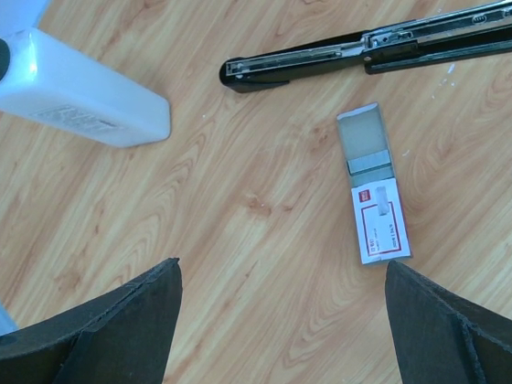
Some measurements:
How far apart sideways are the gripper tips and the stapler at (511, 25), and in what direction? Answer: 17.3 centimetres right.
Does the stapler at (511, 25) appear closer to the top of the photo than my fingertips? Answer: Yes.
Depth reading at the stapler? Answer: About 29.9 centimetres.
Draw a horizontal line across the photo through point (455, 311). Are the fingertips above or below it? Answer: Above.
